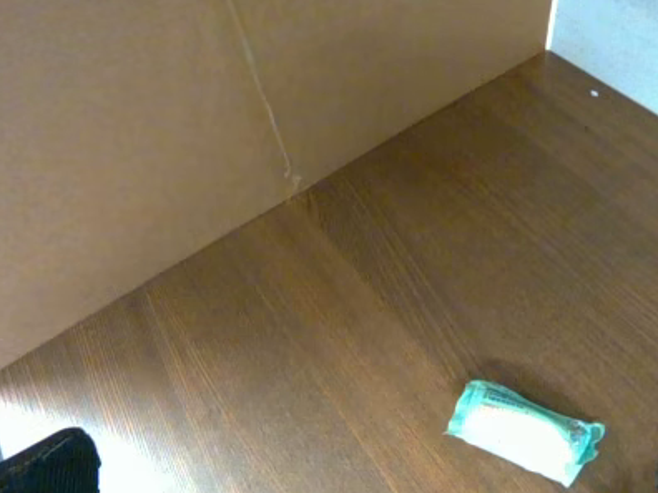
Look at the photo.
Nearer to camera: the point at (x=519, y=410), or the point at (x=213, y=442)?
the point at (x=519, y=410)

what depth is the point at (x=190, y=412) at
Report lengths in millimetres.
Approximately 532 mm.

How much more remote from the camera is the point at (x=266, y=206) than the point at (x=359, y=361), in millimetres?
Roughly 140 mm.

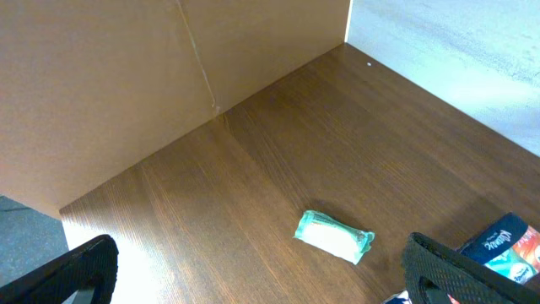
Nearer to camera: the point at (x=400, y=133), or the point at (x=332, y=257)?
the point at (x=332, y=257)

what depth is the point at (x=459, y=193) at
Report lengths in millimetres.
Approximately 490 mm.

How much more remote from the camera is the point at (x=27, y=253) than the point at (x=505, y=131), in millimetres?
Roughly 800 mm.

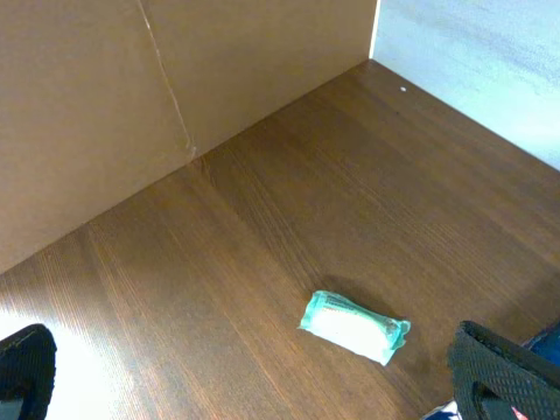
Nearer to camera: the point at (x=502, y=267), or the point at (x=205, y=93)?
the point at (x=502, y=267)

what depth is the point at (x=356, y=223) at
Report lengths in millimetres.
Approximately 560 mm.

How much more remote from the camera is the point at (x=51, y=243) than the point at (x=23, y=390), in millimetres?
Roughly 508 mm.

